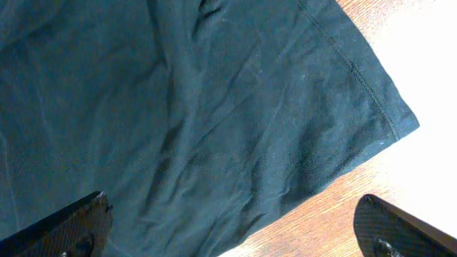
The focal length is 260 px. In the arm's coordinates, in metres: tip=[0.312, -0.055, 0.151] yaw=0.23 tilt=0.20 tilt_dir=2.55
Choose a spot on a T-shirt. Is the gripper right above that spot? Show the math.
T-shirt: pixel (184, 89)
Spot straight below the gripper: (257, 100)
Gap right in the image ≈ -0.070 m
Gap up in the image ≈ 0.007 m
Image right, in the arm's axes = (cos(yaw), sin(yaw)) = (cos(0.23), sin(0.23)) = (0.974, 0.228)
Image up, in the arm's axes = (-sin(yaw), cos(yaw)) = (-0.228, 0.974)
Move = gap right × image right + gap up × image up = -0.070 × (0.974, 0.228) + 0.007 × (-0.228, 0.974) = (-0.070, -0.009) m
Goal = tip + move = (0.312, -0.055) + (-0.070, -0.009) = (0.242, -0.064) m
Distance to move = √((-0.070)² + (-0.009)²) = 0.071 m
Lined up (within 0.02 m)? 0.071 ≥ 0.02, so no
